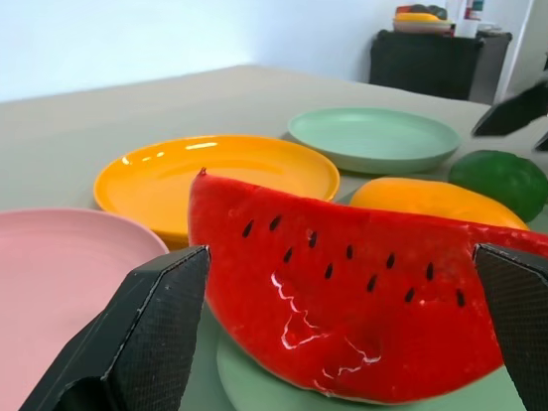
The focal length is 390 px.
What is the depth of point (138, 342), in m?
0.06
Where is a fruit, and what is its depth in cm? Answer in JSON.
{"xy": [354, 302], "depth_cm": 15.0}
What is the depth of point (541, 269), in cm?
7.6
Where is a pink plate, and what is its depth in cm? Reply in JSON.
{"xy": [60, 261], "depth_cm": 23.7}
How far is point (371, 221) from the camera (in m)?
0.15
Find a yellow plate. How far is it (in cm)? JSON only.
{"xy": [143, 187], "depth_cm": 32.8}
